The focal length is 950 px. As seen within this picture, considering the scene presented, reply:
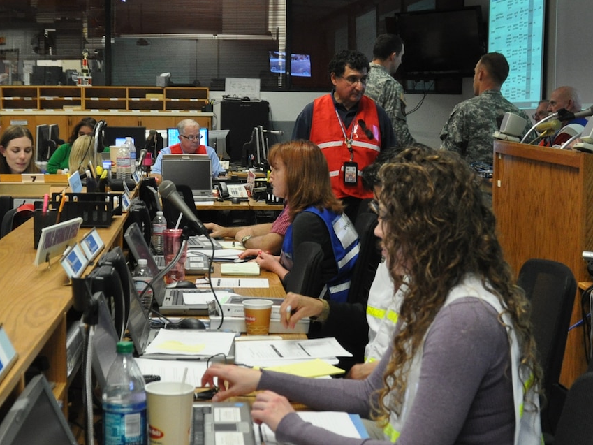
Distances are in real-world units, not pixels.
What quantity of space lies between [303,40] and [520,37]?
2978 mm

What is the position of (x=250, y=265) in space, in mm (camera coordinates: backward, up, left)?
(-4298, -193, 208)

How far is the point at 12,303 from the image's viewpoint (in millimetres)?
1847

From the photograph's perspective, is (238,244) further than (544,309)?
Yes

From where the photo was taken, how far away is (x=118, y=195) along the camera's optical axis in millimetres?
3695

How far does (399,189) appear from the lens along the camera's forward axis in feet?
6.62

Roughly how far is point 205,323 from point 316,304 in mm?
360

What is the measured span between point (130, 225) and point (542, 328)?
1.48 metres

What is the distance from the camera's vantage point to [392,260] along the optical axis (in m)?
2.05

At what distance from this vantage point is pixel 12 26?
36.7 feet

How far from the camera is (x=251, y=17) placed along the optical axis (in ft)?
37.7

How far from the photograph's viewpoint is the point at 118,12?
1134 centimetres

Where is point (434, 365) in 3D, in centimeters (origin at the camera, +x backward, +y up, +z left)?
(-177, -27, -26)

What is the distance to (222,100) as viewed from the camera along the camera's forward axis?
9.71m

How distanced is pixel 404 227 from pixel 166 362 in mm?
810

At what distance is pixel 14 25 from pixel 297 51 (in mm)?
3319

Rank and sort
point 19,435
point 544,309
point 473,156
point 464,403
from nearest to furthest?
point 19,435 → point 464,403 → point 544,309 → point 473,156

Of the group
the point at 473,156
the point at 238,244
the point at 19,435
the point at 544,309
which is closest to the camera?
the point at 19,435

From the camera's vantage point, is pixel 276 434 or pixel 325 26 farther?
pixel 325 26

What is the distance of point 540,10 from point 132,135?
3883 mm

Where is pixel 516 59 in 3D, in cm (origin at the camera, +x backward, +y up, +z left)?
(-936, 159, -215)

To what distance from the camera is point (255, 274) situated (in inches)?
163

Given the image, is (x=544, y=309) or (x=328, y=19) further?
(x=328, y=19)
